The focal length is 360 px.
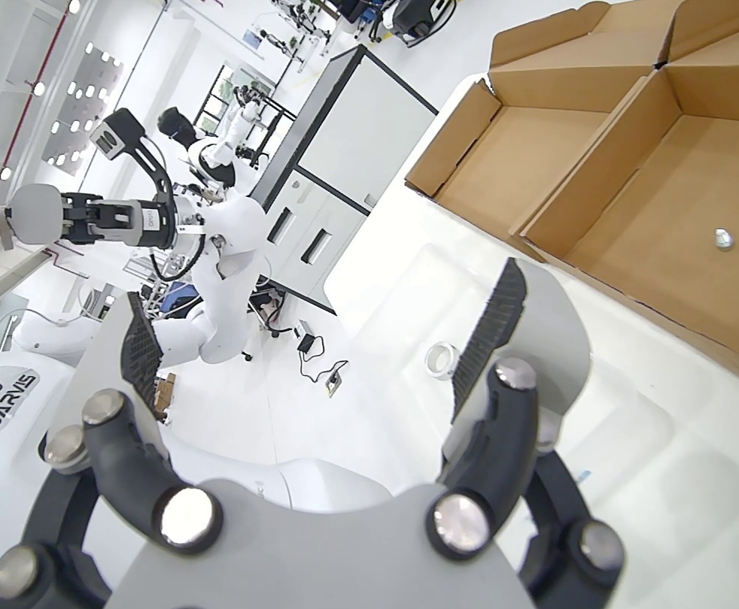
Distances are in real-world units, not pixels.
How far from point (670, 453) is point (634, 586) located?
100 millimetres

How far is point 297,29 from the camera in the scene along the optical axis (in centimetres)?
371.6

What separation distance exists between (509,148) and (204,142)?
162.1 centimetres

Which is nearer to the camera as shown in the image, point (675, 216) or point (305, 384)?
point (675, 216)

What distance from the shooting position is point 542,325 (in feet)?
0.277

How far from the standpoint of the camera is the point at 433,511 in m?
0.060

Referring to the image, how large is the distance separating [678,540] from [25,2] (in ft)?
18.699

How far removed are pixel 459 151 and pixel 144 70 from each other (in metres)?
4.806

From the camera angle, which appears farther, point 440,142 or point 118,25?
point 118,25

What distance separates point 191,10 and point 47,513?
5.341 meters

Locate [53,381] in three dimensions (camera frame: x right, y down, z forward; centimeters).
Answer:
(-31.2, 7.8, 32.1)

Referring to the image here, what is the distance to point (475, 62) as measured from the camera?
2261mm

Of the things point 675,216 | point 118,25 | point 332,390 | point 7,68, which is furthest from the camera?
point 118,25

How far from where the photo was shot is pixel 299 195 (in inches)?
37.78

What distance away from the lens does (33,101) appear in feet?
12.091

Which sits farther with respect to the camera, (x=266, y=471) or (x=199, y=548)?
(x=266, y=471)

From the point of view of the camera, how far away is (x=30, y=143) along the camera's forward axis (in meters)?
3.851

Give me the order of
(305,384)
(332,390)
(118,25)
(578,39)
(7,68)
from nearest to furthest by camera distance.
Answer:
(578,39) < (332,390) < (305,384) < (7,68) < (118,25)

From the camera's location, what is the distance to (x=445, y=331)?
53.1 centimetres

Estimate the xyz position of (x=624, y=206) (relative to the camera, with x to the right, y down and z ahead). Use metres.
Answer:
(0.272, -0.104, 0.397)

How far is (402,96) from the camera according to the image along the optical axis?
39.00 inches

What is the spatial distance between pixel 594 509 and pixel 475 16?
3.239 meters

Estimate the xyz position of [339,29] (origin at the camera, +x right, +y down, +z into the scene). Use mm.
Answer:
(-345, -2986, 3631)
